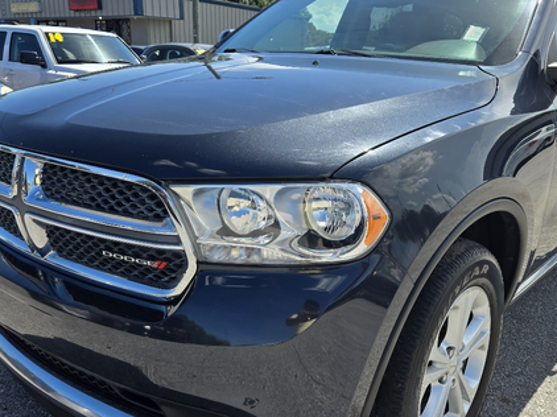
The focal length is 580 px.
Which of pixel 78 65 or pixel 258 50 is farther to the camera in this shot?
pixel 78 65

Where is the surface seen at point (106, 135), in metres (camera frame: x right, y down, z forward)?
(-0.45, -0.19, 1.53)

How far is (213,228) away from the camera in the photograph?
1366 millimetres

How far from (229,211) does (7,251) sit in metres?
0.83

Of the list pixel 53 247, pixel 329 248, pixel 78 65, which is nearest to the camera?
pixel 329 248

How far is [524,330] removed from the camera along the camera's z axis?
2902 millimetres

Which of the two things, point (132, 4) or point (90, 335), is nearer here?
point (90, 335)

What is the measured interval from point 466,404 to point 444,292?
574 mm

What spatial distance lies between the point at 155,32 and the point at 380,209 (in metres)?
33.1

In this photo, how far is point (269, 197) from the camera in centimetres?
135

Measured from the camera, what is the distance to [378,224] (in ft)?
4.43

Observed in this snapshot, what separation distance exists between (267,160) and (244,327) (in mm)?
393

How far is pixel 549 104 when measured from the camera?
2114mm

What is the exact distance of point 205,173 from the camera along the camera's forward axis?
1357 mm

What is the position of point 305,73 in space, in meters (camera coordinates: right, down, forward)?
(0.10, -0.48, 2.07)

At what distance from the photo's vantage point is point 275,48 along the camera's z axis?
281 cm

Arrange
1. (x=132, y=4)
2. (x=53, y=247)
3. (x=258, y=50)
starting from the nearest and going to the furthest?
(x=53, y=247), (x=258, y=50), (x=132, y=4)

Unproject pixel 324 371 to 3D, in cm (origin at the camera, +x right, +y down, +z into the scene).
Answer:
(11, 38, 132)

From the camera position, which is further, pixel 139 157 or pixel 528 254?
pixel 528 254

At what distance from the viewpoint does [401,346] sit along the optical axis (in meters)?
1.49

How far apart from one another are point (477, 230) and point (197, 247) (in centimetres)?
105

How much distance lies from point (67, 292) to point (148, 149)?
1.47ft

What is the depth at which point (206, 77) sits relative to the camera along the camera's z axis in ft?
6.79
